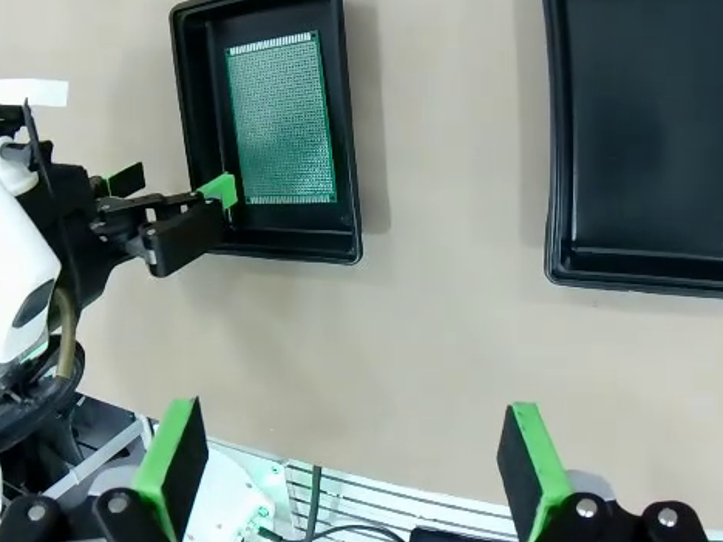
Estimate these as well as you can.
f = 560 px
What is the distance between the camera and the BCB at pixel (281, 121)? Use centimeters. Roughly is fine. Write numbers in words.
thirty-eight centimetres
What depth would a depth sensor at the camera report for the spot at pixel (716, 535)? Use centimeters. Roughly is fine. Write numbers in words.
forty-eight centimetres
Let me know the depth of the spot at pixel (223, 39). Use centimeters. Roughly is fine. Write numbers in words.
thirty-eight centimetres
